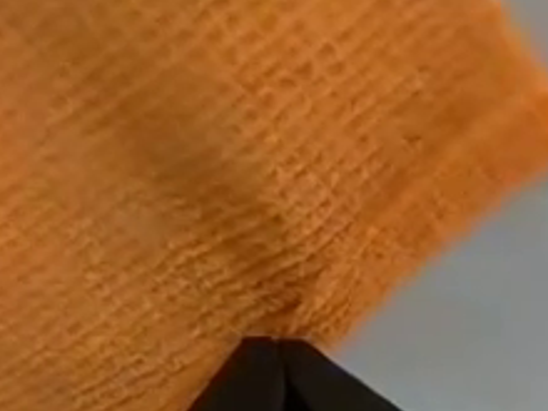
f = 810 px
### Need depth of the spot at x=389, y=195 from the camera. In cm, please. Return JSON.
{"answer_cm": 10.3}

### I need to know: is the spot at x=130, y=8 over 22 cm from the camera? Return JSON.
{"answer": false}

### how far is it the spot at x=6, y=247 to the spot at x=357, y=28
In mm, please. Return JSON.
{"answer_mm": 51}

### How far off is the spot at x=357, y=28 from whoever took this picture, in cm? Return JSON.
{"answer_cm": 9.5}

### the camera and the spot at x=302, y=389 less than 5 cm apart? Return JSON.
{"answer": false}

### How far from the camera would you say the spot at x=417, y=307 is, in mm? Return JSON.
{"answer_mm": 110}

